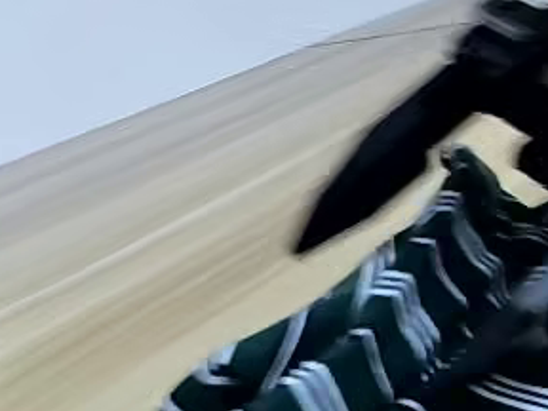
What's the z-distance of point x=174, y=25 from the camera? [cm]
78.8 centimeters
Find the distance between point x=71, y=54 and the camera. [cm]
69.6 centimeters
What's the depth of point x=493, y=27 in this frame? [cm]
22.2 centimeters
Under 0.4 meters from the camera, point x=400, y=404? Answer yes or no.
yes
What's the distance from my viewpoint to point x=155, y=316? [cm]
29.8 centimeters
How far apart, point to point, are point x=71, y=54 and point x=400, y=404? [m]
0.618 meters
